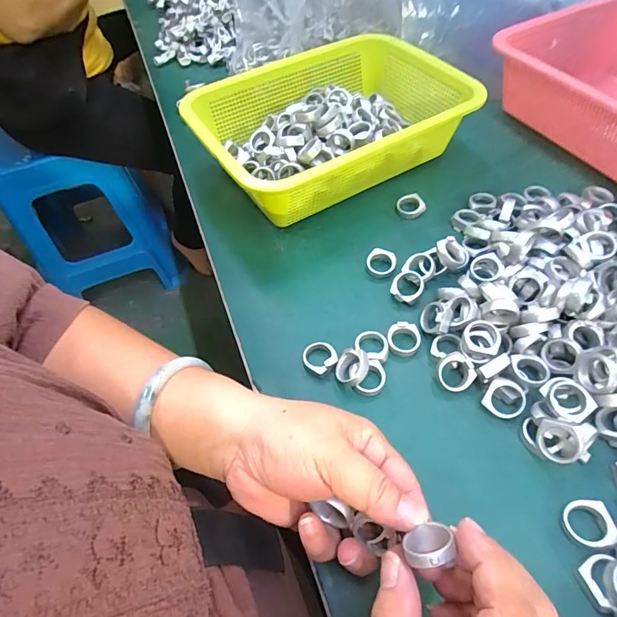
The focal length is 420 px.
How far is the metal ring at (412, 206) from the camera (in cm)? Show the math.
Opposite edges: (395, 206), (426, 206)
True size ≈ 3.0 cm
Size in pixels = 426 - 395 = 31 px
Depth = focal length * true size / size in pixels = 420 * 3.0 / 31 = 40.6 cm
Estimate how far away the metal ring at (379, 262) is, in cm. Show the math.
Opposite edges: (365, 262), (396, 262)
True size ≈ 2.8 cm
Size in pixels = 396 - 365 = 31 px
Depth = focal length * true size / size in pixels = 420 * 2.8 / 31 = 37.9 cm
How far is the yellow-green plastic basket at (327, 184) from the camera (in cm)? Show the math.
Opposite edges: (233, 181), (467, 74)
True size ≈ 27.1 cm
Size in pixels = sqrt((467 - 233)^2 + (181 - 74)^2) = 257 px
Depth = focal length * true size / size in pixels = 420 * 27.1 / 257 = 44.3 cm
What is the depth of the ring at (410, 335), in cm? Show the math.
Opposite edges: (404, 321), (404, 356)
True size ≈ 2.8 cm
Size in pixels = 356 - 321 = 35 px
Depth = focal length * true size / size in pixels = 420 * 2.8 / 35 = 33.6 cm
